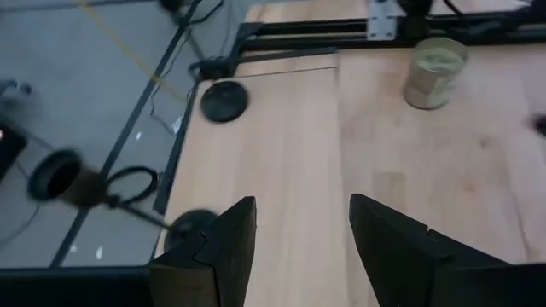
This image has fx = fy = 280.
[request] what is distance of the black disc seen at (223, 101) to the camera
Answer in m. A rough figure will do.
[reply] around 0.4 m
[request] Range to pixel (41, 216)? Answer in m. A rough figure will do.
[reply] around 1.6 m
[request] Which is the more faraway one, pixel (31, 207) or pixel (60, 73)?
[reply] pixel (60, 73)
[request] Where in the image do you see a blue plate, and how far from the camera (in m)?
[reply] not visible
